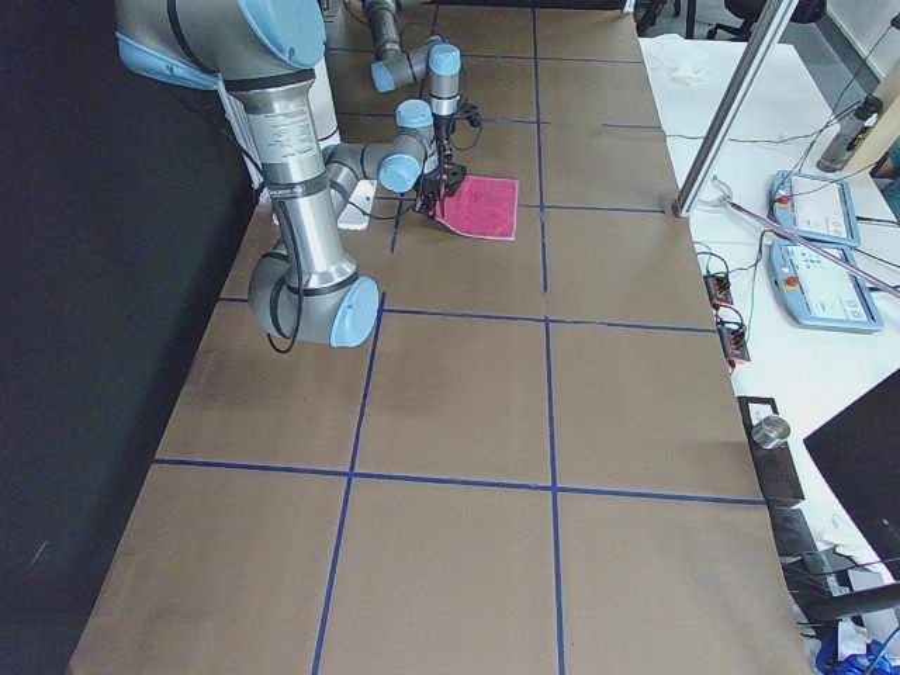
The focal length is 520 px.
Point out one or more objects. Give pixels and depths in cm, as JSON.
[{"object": "metal cup", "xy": [769, 432], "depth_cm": 108.1}, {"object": "grabber stick with claw", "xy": [729, 201], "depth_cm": 162.4}, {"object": "dark water bottle", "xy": [868, 110], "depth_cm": 156.4}, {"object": "black monitor", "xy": [859, 446], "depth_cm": 87.8}, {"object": "aluminium frame post", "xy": [727, 121], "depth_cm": 119.0}, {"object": "crumpled white tissue", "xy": [691, 75], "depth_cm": 203.1}]
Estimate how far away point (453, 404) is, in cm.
111.0
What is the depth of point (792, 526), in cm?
103.3
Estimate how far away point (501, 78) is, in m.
1.85
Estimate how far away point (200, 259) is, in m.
1.36
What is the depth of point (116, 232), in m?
0.99
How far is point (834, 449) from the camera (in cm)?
94.1
